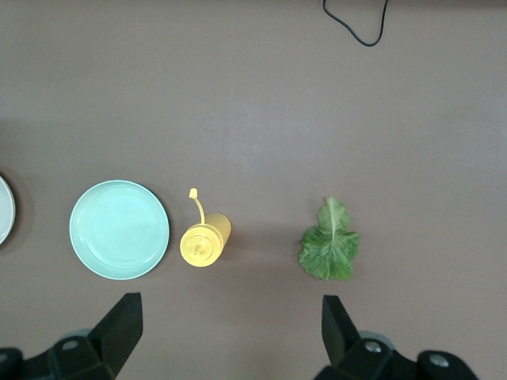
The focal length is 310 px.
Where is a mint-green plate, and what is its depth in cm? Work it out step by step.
Pixel: (119, 227)
Opposite edges: (70, 229), (169, 229)
Size in pixels = 169 - 70 = 99 px
Physical size ≈ 19.7 cm
Distance from the camera = focal length * physical size / size in pixels = 310 * 19.7 / 99 = 61.7 cm
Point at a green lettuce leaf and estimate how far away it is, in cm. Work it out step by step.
Pixel: (328, 251)
Opposite edges: (321, 278), (339, 203)
Size in pixels = sqrt((339 - 321)^2 + (278 - 203)^2) = 77 px
Physical size ≈ 15.5 cm
Distance from the camera = focal length * physical size / size in pixels = 310 * 15.5 / 77 = 62.4 cm
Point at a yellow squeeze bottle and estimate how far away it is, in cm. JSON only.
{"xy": [203, 241], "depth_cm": 44.8}
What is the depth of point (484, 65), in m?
0.596
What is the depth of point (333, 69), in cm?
60.1
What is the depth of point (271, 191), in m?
0.617
